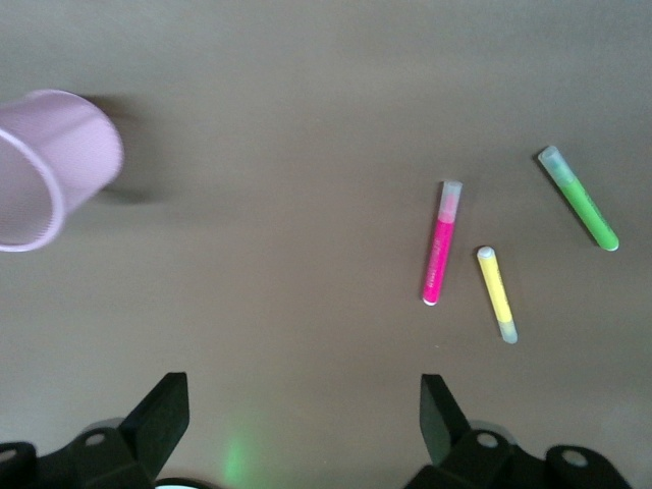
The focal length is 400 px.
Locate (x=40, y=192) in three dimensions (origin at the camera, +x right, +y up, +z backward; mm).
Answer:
(-233, 46, -316)

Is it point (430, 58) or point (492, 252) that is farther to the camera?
point (492, 252)

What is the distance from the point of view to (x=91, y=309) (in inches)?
16.18

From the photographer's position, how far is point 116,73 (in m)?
0.293

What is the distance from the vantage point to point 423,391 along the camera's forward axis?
0.480 ft

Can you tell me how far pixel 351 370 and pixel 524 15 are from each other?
37.9cm

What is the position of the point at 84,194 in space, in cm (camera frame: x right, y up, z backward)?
(-17.1, 3.8, -27.5)

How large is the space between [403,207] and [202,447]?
0.437 metres

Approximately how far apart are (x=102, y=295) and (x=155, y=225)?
0.109m

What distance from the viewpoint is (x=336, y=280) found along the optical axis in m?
0.398

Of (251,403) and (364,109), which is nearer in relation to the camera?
(364,109)

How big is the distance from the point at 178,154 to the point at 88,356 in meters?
0.278

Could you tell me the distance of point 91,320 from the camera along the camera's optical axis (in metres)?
0.418

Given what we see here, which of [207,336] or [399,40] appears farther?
[207,336]

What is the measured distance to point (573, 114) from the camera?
12.45 inches

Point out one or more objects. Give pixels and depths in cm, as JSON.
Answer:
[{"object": "pink cup", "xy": [51, 169], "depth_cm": 23.6}, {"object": "pink marker", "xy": [441, 245], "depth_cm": 36.6}]

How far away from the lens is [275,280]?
0.396 meters

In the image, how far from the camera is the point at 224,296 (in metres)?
0.405
